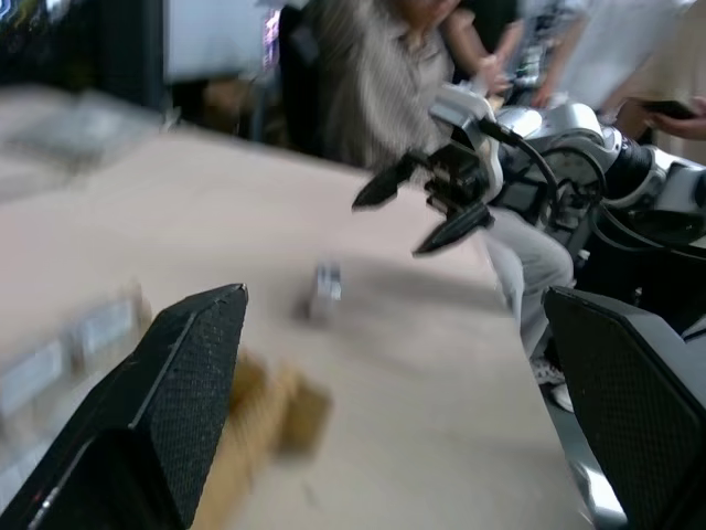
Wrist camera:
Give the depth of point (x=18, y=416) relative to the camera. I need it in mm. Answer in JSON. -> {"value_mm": 210}
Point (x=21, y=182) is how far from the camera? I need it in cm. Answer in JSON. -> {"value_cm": 47.4}
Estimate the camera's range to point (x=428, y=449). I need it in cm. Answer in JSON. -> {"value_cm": 29.3}
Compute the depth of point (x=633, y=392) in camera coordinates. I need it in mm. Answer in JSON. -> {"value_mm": 71}
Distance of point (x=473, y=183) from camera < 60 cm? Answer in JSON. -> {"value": true}
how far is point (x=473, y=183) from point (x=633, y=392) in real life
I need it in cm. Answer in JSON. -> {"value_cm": 30.7}
